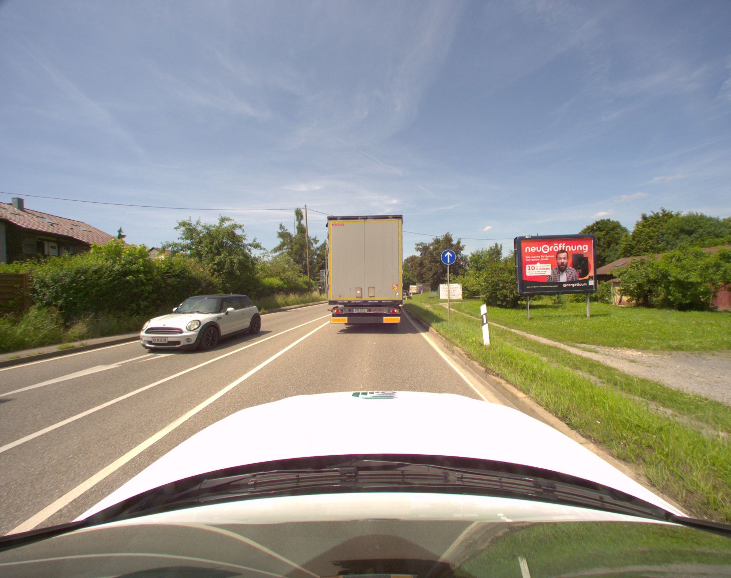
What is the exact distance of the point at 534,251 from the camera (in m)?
13.2

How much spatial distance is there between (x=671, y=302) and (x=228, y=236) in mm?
27000

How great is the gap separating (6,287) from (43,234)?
23.3 m

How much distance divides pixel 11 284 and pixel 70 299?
1.21 meters

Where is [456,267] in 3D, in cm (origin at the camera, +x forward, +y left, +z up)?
(3534, -1108, 253)

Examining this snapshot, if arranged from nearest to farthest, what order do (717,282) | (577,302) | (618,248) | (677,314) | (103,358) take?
(103,358) → (677,314) → (717,282) → (577,302) → (618,248)

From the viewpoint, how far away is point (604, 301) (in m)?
21.0

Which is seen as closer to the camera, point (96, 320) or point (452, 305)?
point (96, 320)

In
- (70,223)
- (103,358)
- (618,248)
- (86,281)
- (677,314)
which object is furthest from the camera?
(618,248)

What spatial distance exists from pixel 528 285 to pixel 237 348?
503 inches

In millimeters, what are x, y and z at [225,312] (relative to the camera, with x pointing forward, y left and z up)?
(8059, 4280, -741)

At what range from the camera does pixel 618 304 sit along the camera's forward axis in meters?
19.5

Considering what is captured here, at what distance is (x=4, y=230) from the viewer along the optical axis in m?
21.7

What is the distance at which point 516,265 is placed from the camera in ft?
44.2

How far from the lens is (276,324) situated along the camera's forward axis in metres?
12.1

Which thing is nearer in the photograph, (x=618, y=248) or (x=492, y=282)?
(x=492, y=282)

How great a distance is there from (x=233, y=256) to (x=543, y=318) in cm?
1764

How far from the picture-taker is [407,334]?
9.09 metres

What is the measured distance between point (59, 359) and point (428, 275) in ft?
113

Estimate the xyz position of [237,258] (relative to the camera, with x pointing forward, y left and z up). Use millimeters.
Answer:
(16824, 8194, 1764)

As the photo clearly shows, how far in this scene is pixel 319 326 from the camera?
11.2m

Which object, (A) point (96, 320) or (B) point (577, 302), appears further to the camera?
(B) point (577, 302)

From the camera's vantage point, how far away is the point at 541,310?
16922mm
